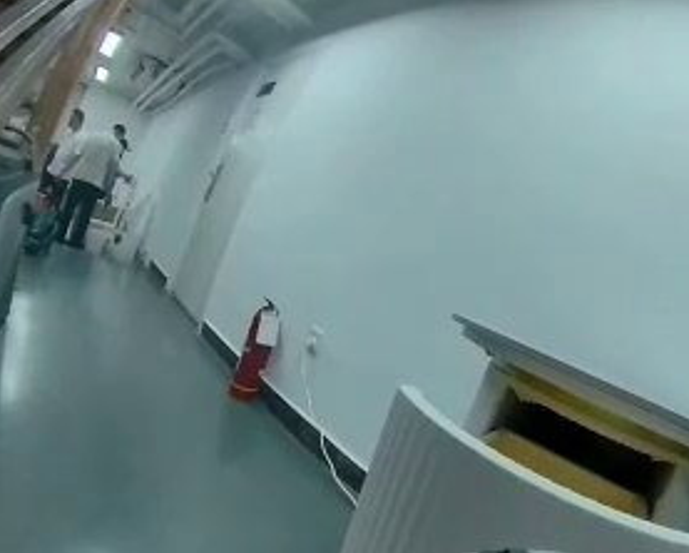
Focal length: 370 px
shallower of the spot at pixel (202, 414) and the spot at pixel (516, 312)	spot at pixel (516, 312)
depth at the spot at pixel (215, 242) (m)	2.91
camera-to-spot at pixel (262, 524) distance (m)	1.02
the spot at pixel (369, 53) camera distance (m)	2.19
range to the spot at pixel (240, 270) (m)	2.44
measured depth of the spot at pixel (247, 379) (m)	1.83
